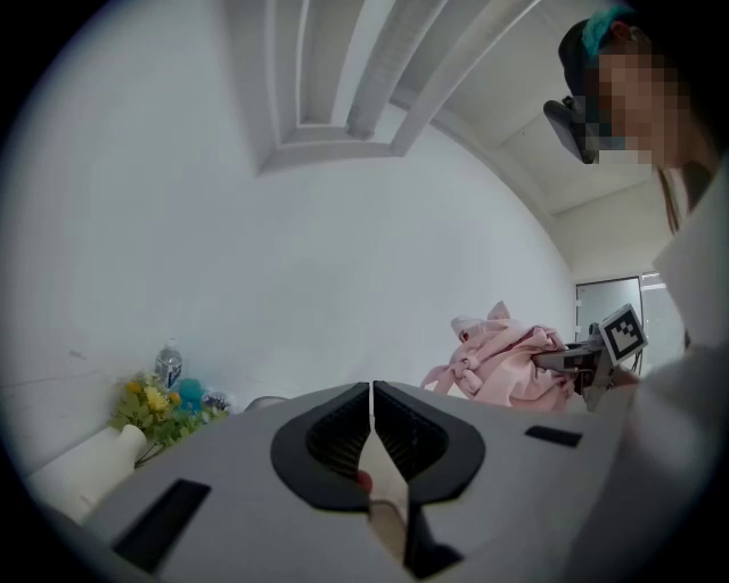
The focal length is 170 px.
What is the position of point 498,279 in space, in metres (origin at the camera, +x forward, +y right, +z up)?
(0.833, 0.750, 0.076)

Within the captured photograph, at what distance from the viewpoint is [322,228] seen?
578mm

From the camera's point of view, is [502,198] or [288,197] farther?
[502,198]

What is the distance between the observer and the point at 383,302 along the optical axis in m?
0.614

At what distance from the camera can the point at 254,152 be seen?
17.34 inches

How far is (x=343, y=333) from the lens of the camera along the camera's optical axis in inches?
22.19

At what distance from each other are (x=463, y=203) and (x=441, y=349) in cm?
77.5

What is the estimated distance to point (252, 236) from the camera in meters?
0.506

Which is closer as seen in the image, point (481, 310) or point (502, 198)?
point (481, 310)

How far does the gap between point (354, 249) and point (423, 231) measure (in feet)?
1.061

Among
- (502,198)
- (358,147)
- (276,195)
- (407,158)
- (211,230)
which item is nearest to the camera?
(211,230)

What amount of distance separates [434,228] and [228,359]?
3.116ft

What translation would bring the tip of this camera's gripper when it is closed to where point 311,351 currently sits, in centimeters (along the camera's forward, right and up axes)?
(41.8, -18.4, -13.7)

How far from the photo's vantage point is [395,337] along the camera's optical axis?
616mm

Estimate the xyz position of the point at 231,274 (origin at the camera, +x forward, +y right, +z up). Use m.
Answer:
(0.477, -0.437, 0.059)

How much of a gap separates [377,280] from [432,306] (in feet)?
0.843

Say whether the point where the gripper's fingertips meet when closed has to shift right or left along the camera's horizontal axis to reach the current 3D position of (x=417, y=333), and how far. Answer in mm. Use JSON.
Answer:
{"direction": "right", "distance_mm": 192}

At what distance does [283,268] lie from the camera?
0.528 m

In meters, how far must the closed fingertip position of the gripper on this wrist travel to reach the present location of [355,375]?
0.508

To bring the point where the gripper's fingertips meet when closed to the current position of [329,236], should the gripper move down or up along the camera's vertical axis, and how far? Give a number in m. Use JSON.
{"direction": "up", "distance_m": 0.253}

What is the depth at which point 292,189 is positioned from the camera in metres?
0.556

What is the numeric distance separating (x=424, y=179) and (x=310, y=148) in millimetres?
554

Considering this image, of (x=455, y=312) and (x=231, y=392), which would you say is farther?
(x=455, y=312)

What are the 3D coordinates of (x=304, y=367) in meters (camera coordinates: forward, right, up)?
(0.516, -0.199, -0.242)

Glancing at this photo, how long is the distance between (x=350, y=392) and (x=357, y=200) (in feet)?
2.228

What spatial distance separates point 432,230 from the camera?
717 millimetres

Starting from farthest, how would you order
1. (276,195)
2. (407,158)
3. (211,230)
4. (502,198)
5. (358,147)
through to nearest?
1. (502,198)
2. (407,158)
3. (358,147)
4. (276,195)
5. (211,230)
